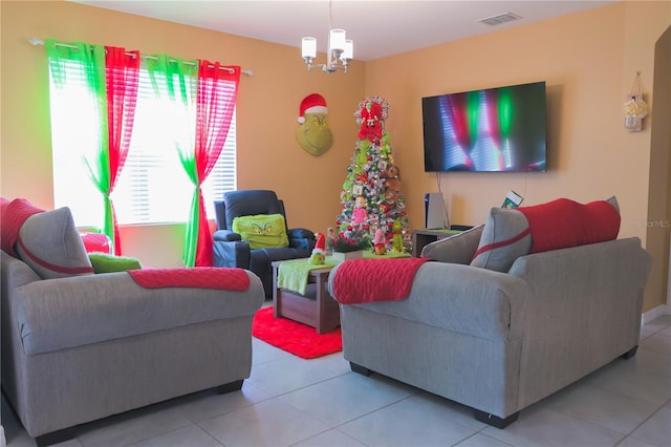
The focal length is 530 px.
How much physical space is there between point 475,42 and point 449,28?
42 cm

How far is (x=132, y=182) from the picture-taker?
16.5 feet

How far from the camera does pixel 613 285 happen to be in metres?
3.07

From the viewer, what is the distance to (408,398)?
280 cm

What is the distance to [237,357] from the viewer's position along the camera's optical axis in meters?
2.78

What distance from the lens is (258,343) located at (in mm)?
3691

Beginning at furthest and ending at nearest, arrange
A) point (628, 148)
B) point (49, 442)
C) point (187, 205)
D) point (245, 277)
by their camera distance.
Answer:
point (187, 205)
point (628, 148)
point (245, 277)
point (49, 442)

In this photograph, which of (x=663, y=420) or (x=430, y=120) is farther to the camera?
(x=430, y=120)

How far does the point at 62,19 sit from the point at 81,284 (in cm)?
322

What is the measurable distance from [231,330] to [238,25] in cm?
354

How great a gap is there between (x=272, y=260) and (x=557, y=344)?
2.79 m

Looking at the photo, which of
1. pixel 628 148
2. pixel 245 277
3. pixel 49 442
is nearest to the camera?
pixel 49 442

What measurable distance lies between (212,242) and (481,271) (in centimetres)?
354

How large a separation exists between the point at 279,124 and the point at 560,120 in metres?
2.91

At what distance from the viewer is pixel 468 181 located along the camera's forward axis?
5.75 m

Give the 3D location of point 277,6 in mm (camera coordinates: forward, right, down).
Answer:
(4645, -505, -1880)

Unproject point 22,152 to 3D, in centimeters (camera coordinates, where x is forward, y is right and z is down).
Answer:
(439, -257, -58)

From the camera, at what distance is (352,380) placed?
3.05 meters

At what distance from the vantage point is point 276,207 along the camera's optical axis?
18.5 feet

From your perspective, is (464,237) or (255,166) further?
(255,166)

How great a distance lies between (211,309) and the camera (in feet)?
8.57

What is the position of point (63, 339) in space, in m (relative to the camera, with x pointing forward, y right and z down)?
(2.20, -1.12, 0.48)

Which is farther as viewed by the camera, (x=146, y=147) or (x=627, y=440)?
(x=146, y=147)
